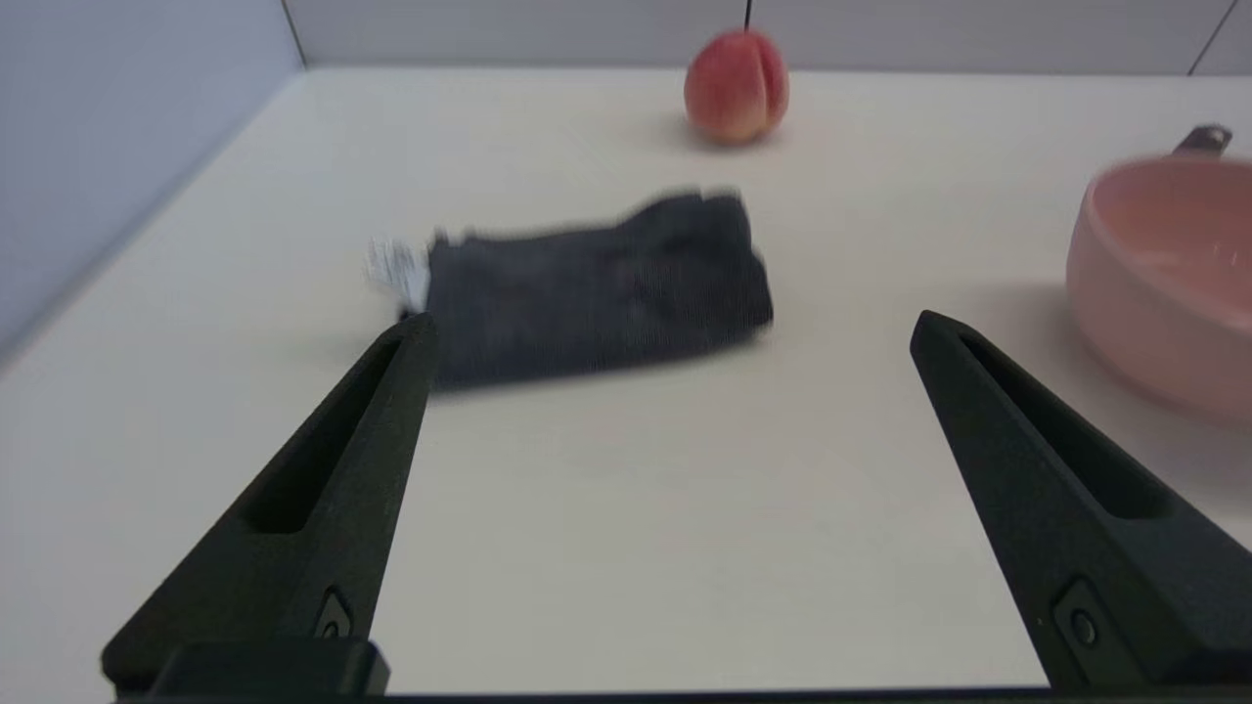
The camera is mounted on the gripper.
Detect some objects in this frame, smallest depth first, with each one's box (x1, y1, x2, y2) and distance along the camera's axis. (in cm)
- dark gray cloth: [426, 193, 773, 390]; 31.8 cm
- pink bowl: [1067, 150, 1252, 424]; 33.0 cm
- red peach: [685, 30, 789, 144]; 44.1 cm

